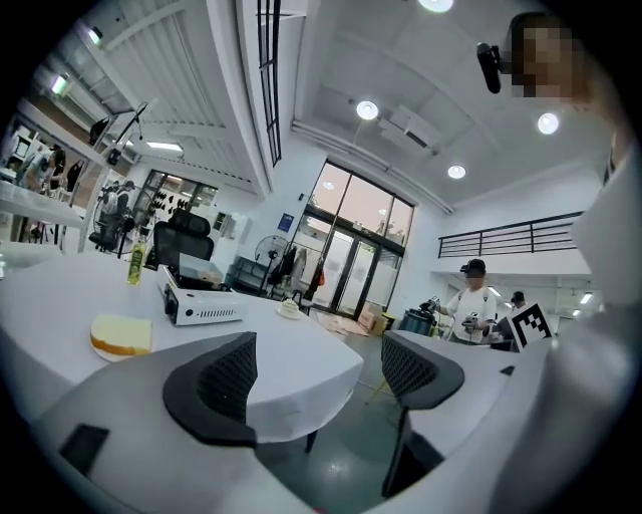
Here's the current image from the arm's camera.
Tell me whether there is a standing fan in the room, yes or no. Yes, there is a fan.
What distance is the stove near (201, 306) from the camera at? I need it in m. Format: JSON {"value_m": 0.36}
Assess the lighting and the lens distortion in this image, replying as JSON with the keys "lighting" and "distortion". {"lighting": "bright indoor lighting", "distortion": "strong fisheye"}
Taking the surface at (321, 391) as the reference, how far behind it is the surface at (317, 259) in depth? I need it in m. Format: JSON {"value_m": 3.92}
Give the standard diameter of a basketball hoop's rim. A standard basketball rim is 18 inches (about 46 cm) in diameter.
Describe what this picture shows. A fisheye view of a bright, high-ceilinged indoor workspace shows a white-covered table with a portable stove, bread on a plate and a bottle, with chairs around it and people in the background.
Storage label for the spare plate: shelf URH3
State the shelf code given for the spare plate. The spare plate goes on shelf URH3.
